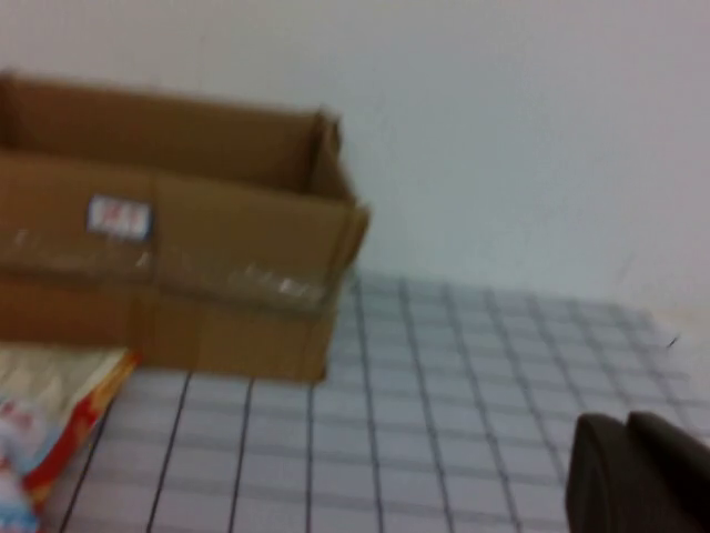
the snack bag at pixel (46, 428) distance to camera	15.4 inches
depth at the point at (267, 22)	22.8 inches
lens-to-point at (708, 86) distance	24.8 inches
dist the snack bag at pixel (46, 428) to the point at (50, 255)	4.7 inches
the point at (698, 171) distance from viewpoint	26.7 inches
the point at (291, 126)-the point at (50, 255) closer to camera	the point at (50, 255)
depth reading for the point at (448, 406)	22.7 inches
